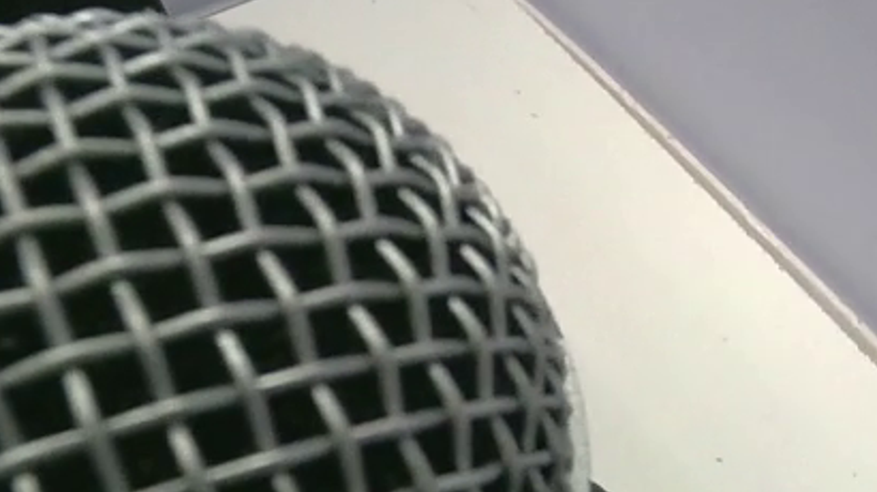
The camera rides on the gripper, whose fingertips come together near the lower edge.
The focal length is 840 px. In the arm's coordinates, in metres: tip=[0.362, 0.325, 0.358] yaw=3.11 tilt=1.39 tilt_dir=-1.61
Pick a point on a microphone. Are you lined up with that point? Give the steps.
Microphone: at (146, 469)
Where the gripper would land, going straight down: (352, 479)
Gap right in the picture ≈ -0.017 m
Gap up in the picture ≈ -0.032 m
Picture right, in the arm's axes = (cos(yaw), sin(yaw)) = (cos(3.11), sin(3.11)) = (-1.000, 0.032)
Picture up, in the arm's axes = (-sin(yaw), cos(yaw)) = (-0.032, -1.000)
Move = gap right × picture right + gap up × picture up = -0.017 × (-1.000, 0.032) + (-0.032) × (-0.032, -1.000) = (0.018, 0.031) m
Target = tip + move = (0.362, 0.325) + (0.018, 0.031) = (0.380, 0.356) m
Length of the move = √(0.018² + 0.031²) = 0.036 m
Lined up (within 0.02 m)? 0.036 ≥ 0.02, so no
